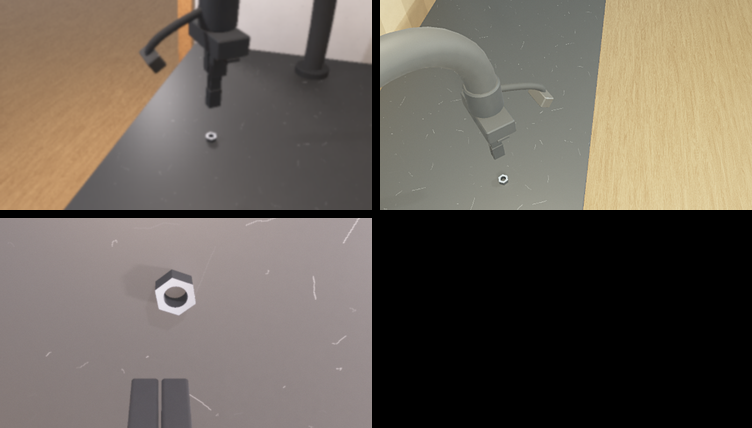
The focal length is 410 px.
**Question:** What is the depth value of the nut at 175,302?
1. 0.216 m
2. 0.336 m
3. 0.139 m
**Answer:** 1.

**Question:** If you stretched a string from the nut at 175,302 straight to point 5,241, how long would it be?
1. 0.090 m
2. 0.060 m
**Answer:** 1.

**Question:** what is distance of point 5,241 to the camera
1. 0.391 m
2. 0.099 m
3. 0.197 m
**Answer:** 3.

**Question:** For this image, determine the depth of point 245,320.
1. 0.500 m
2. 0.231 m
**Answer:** 2.

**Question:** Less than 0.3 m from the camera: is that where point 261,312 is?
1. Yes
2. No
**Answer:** 1.

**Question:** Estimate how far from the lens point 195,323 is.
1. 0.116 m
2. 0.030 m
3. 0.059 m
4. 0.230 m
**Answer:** 4.

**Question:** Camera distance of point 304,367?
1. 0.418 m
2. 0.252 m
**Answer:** 2.

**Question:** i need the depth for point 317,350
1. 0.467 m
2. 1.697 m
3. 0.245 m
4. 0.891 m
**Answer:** 3.

